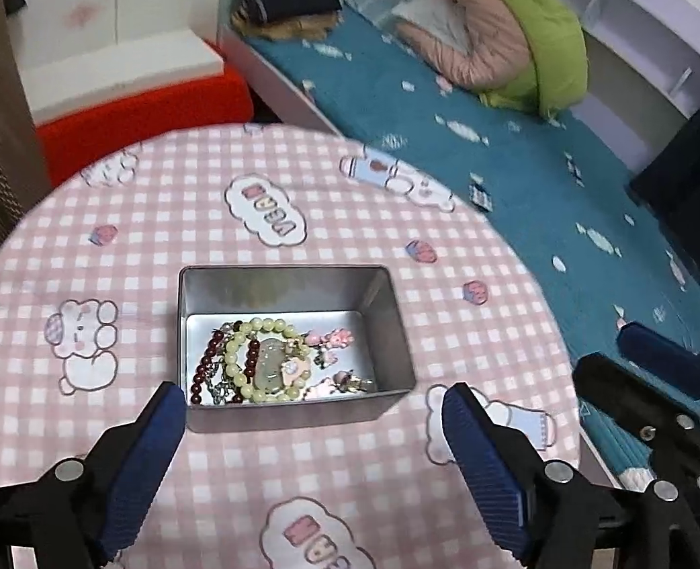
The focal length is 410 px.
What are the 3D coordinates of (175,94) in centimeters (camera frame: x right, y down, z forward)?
(-48.7, -54.5, 101.2)

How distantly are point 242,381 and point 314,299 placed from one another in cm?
8.3

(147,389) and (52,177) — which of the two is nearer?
(147,389)

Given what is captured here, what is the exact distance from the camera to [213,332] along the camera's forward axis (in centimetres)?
29.4

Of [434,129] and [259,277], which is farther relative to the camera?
[434,129]

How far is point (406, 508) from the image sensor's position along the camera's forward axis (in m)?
0.265

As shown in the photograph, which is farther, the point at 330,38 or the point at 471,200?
the point at 330,38

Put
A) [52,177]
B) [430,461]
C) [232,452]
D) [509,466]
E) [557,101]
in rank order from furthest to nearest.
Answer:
[557,101]
[52,177]
[430,461]
[232,452]
[509,466]

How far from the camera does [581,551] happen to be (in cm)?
5.4

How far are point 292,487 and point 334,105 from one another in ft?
3.146

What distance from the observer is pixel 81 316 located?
0.272m

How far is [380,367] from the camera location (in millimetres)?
309

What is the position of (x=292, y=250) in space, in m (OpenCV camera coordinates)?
(-0.050, -0.030, 0.361)

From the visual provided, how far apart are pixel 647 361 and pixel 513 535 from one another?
0.438 feet

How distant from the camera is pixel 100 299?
28.5 cm

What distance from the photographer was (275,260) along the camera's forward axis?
35.0 centimetres

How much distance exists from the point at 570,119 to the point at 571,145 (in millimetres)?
249

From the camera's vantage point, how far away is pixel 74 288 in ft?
0.925

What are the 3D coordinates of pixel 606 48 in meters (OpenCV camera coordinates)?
(1.076, -0.950, 1.241)

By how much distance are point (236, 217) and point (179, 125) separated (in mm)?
934

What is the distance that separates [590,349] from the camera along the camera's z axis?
77.6 centimetres

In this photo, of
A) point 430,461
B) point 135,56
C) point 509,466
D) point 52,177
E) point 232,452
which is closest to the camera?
point 509,466

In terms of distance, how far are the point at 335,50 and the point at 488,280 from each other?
1096 mm
